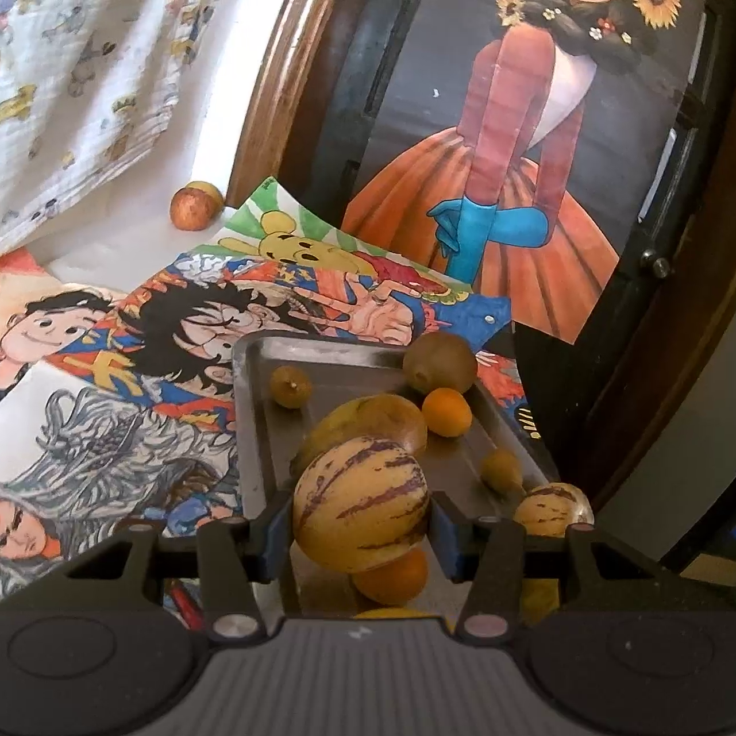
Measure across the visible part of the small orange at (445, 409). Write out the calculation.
True span: about 3.6 cm
Endpoints: (437, 389), (456, 436)
Span in pixels = sqrt((456 - 437)^2 + (436 - 389)^2) = 51 px
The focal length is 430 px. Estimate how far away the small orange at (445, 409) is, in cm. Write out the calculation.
Depth = focal length * true span / span in pixels = 430 * 3.6 / 51 = 30.4 cm
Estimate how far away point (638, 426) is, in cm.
78.1
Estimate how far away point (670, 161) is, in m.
0.642
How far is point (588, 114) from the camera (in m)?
0.625
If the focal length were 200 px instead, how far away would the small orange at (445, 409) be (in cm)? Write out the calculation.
Depth = focal length * true span / span in pixels = 200 * 3.6 / 51 = 14.1 cm
